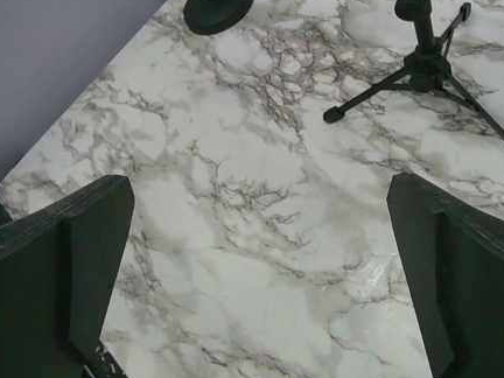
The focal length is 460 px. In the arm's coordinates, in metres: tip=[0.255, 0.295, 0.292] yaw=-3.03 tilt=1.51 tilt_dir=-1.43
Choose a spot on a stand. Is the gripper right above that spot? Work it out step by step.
Stand: pixel (427, 69)
Going straight down, the gripper lands at: (399, 345)
Error right in the image ~ 0.070 m
Error up in the image ~ 0.210 m
Image right, in the arm's axes = (cos(yaw), sin(yaw)) = (cos(-3.03), sin(-3.03)) = (-0.994, -0.111)
Image up, in the arm's axes = (-sin(yaw), cos(yaw)) = (0.111, -0.994)
Move = error right * image right + error up * image up = 0.070 * (-0.994, -0.111) + 0.210 * (0.111, -0.994) = (-0.046, -0.217) m
New position = tip + move = (0.255, 0.295) + (-0.046, -0.217) = (0.209, 0.078) m
Distance to move = sqrt((-0.046)**2 + (-0.217)**2) = 0.222 m
Lined up (within 0.02 m)? 0.222 >= 0.02, so no
